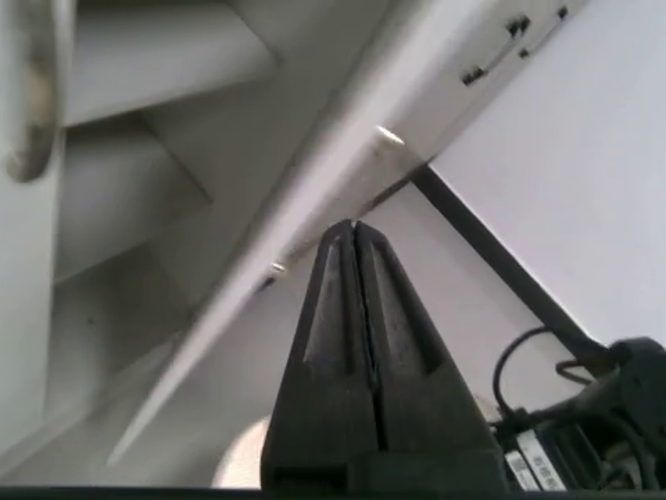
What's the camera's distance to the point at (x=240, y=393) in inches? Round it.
about 38 in
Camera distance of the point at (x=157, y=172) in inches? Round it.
about 22 in
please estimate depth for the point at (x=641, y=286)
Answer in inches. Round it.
about 51 in
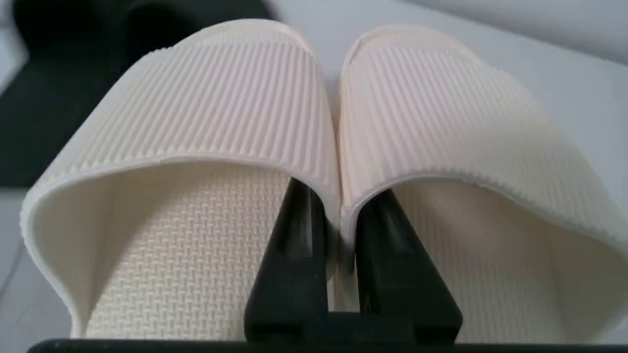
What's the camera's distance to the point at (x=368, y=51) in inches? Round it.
about 6 in
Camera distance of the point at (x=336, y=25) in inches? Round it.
about 12 in
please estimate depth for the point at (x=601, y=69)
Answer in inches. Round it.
about 12 in
